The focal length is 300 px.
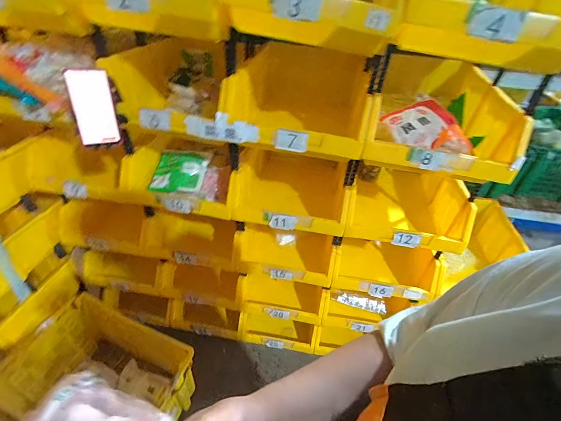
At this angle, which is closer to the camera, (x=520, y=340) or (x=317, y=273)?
(x=520, y=340)

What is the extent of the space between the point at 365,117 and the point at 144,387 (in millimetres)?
1331

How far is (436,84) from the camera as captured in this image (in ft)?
3.61

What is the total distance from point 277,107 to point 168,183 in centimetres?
54.2

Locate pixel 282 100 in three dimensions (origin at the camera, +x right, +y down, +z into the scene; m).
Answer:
(0.007, -0.426, 1.156)

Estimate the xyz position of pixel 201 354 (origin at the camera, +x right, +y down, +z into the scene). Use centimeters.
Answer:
(-36.6, 66.7, 138.6)

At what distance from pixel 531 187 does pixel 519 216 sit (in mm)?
133

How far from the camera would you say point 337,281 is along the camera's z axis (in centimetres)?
106.0

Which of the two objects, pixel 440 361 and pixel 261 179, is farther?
pixel 261 179

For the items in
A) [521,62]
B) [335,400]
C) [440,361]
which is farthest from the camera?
[521,62]

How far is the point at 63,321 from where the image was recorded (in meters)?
1.23

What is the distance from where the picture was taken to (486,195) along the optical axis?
1320mm

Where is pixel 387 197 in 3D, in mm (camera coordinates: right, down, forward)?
(405, -50, 1127)

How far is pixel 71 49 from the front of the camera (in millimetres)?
867

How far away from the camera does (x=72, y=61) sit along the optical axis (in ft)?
2.62

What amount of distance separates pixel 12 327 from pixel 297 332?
3.772ft

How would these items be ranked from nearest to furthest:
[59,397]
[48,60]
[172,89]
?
[59,397] → [48,60] → [172,89]

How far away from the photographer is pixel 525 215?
1.33 metres

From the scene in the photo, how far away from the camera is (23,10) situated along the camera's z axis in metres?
0.65

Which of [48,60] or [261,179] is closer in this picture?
[48,60]

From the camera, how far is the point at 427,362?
234 millimetres

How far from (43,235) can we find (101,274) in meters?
0.29

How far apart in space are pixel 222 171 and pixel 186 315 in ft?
2.82
